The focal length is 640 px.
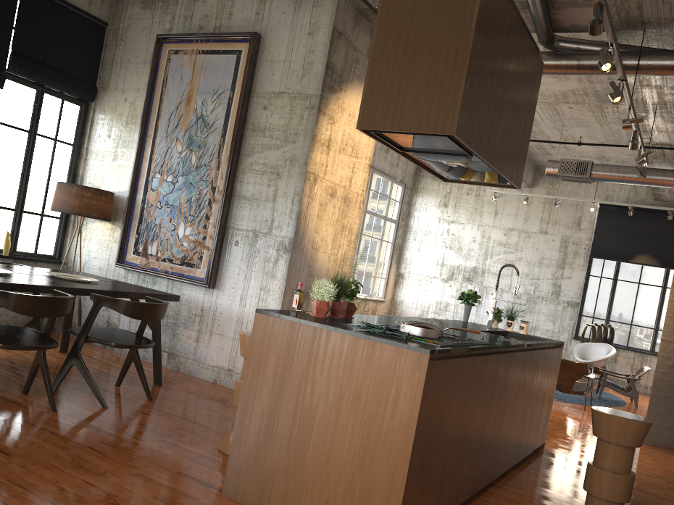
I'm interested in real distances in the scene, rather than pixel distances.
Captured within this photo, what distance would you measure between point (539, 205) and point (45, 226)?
491 inches

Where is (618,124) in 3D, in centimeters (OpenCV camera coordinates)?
(534, -242, 1225)

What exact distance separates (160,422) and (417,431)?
285cm

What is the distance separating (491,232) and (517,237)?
73cm

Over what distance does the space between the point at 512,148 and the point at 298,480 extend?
280 cm

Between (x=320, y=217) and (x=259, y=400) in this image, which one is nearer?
(x=259, y=400)

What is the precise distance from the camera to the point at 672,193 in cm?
1448

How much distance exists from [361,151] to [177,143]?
2.34m

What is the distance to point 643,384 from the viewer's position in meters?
15.3

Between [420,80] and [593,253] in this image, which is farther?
[593,253]

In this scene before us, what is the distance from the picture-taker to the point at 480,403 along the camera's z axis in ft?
15.4

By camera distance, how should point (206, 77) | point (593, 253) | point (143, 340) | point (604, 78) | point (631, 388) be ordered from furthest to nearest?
1. point (593, 253)
2. point (631, 388)
3. point (604, 78)
4. point (206, 77)
5. point (143, 340)

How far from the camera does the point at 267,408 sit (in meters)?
4.11

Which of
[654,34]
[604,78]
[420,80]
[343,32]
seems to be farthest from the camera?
[604,78]

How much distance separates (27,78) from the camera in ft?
27.4

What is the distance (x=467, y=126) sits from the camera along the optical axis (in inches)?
154

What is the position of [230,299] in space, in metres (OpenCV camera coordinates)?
(-1.27, 0.56, 7.66)

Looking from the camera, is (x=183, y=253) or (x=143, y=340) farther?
(x=183, y=253)

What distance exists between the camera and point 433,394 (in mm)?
3783

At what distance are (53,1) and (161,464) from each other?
21.6 feet

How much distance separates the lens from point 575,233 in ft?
54.2

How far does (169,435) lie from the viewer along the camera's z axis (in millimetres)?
5277

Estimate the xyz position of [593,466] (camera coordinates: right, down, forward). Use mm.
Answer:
(1807, 1508, 4451)
